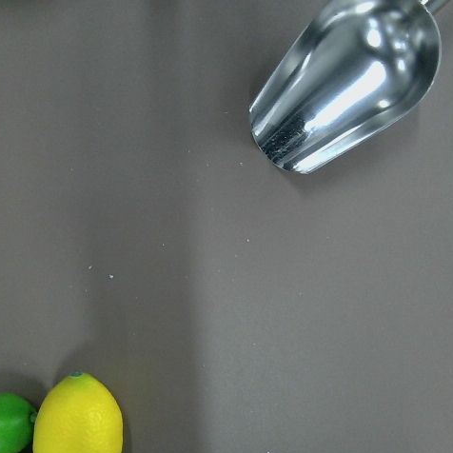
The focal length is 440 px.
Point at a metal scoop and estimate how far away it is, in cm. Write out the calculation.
Location: (361, 66)
Opposite edges: (303, 33), (401, 116)
Apparent span = √((401 − 303)² + (116 − 33)²) = 128 px
Physical span ≈ 9.4 cm
Depth = focal length × physical span ÷ apparent span = 440 × 9.4 ÷ 128 = 32.3 cm
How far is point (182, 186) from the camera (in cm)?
36.0
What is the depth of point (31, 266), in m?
0.369
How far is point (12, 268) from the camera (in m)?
0.370
